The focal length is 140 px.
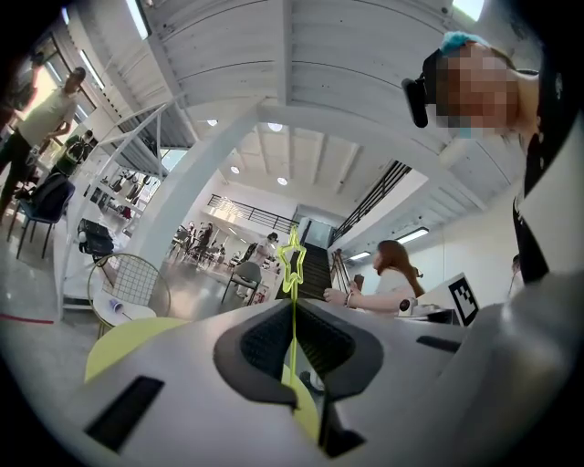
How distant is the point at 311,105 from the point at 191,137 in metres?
1.302

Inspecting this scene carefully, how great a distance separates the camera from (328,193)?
7.148 meters

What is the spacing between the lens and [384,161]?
4.516 meters

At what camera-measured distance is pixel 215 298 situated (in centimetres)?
196.3

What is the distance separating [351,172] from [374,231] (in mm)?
4156

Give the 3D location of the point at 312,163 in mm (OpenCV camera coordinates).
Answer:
(1022, -3329, 6192)

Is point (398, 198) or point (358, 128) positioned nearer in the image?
point (358, 128)

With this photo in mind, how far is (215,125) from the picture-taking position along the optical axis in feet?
3.495

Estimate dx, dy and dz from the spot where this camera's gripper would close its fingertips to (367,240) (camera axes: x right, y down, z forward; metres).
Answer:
(2.075, 0.157, 3.391)

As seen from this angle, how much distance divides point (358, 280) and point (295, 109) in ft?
9.372

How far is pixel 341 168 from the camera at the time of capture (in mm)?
5852

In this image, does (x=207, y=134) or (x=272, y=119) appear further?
(x=272, y=119)

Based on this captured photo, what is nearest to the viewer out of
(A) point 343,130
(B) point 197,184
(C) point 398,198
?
(B) point 197,184

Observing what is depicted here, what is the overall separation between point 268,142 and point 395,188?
5.816 metres

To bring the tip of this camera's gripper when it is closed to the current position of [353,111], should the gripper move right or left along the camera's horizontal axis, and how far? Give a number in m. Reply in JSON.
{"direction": "right", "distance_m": 0.676}

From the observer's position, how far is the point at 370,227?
271.3 cm

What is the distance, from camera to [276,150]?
6047 millimetres

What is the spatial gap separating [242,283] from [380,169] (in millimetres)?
6380

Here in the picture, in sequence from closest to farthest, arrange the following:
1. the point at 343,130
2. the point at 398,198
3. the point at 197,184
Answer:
the point at 197,184, the point at 343,130, the point at 398,198

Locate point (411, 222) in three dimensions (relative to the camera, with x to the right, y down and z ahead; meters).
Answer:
(2.433, -0.216, 2.284)

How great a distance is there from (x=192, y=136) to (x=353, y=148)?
18.367ft

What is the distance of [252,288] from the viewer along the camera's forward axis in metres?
2.143

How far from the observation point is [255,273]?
6.689ft

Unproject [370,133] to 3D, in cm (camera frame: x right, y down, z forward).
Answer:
(84.3, -106.4, 117.1)

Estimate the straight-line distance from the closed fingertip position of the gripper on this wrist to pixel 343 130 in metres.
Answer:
1.709

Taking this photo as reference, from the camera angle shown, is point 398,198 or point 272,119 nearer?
point 272,119
